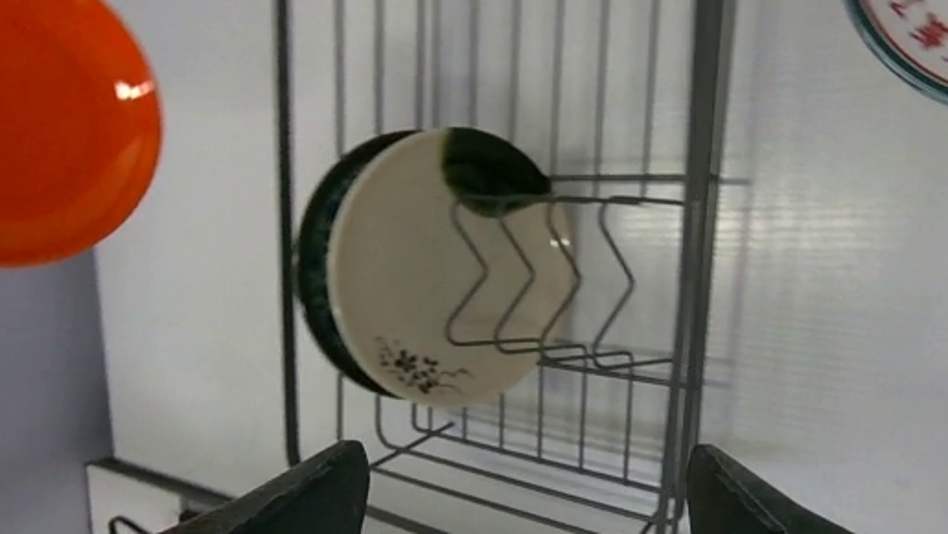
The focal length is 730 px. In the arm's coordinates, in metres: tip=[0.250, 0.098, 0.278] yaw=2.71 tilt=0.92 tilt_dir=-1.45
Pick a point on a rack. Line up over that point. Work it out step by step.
Rack: at (591, 472)
Spot straight below the gripper: (837, 350)
Error right in the picture ≈ -0.141 m
Error up in the picture ≈ -0.085 m
Picture right, in the arm's axes = (cos(yaw), sin(yaw)) = (cos(2.71), sin(2.71)) = (-0.908, 0.418)
Picture up, in the arm's axes = (-sin(yaw), cos(yaw)) = (-0.418, -0.908)
Move = error right × picture right + error up × picture up = -0.141 × (-0.908, 0.418) + (-0.085) × (-0.418, -0.908) = (0.164, 0.018) m
New position = tip + move = (0.250, 0.098) + (0.164, 0.018) = (0.414, 0.116) m
Distance to move = √(0.164² + 0.018²) = 0.165 m
Lined up already (within 0.02 m)? 0.165 ≥ 0.02, so no
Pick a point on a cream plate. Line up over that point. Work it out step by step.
Cream plate: at (402, 273)
Spot straight below the gripper: (837, 350)
Error right in the picture ≈ -0.188 m
Error up in the picture ≈ 0.037 m
Picture right, in the arm's axes = (cos(yaw), sin(yaw)) = (cos(2.71), sin(2.71)) = (-0.908, 0.418)
Picture up, in the arm's axes = (-sin(yaw), cos(yaw)) = (-0.418, -0.908)
Move = error right × picture right + error up × picture up = -0.188 × (-0.908, 0.418) + 0.037 × (-0.418, -0.908) = (0.155, -0.112) m
New position = tip + move = (0.250, 0.098) + (0.155, -0.112) = (0.405, -0.014) m
Distance to move = √(0.155² + (-0.112)²) = 0.191 m
Lined up already (within 0.02 m)? 0.191 ≥ 0.02, so no
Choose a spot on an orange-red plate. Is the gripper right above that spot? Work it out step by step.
Orange-red plate: at (50, 83)
Spot straight below the gripper: (837, 350)
Error right in the picture ≈ -0.319 m
Error up in the picture ≈ 0.128 m
Picture right, in the arm's axes = (cos(yaw), sin(yaw)) = (cos(2.71), sin(2.71)) = (-0.908, 0.418)
Picture up, in the arm's axes = (-sin(yaw), cos(yaw)) = (-0.418, -0.908)
Move = error right × picture right + error up × picture up = -0.319 × (-0.908, 0.418) + 0.128 × (-0.418, -0.908) = (0.236, -0.250) m
New position = tip + move = (0.250, 0.098) + (0.236, -0.250) = (0.486, -0.152) m
Distance to move = √(0.236² + (-0.250)²) = 0.344 m
Lined up (within 0.02 m)? 0.344 ≥ 0.02, so no
